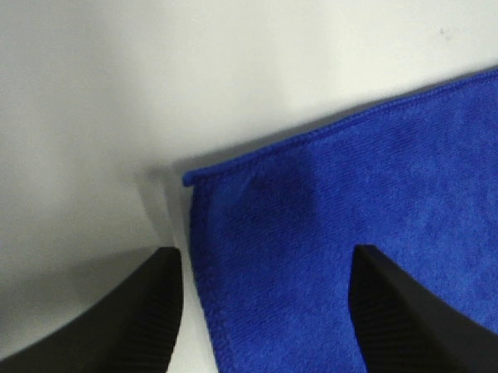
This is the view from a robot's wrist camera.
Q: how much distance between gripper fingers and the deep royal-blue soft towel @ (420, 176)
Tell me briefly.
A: About 4 inches from the deep royal-blue soft towel @ (420, 176).
